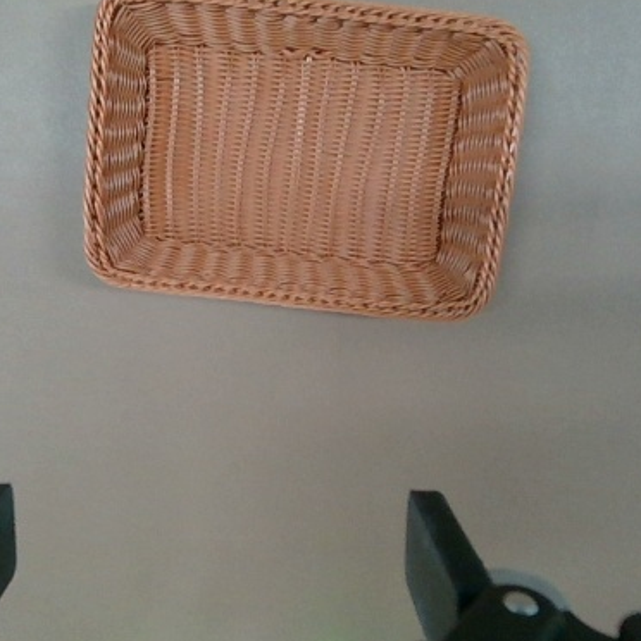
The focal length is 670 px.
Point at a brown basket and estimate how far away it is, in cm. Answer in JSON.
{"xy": [118, 130], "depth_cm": 56.2}
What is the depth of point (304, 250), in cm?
61.7
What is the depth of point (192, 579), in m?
0.681
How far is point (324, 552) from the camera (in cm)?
67.4
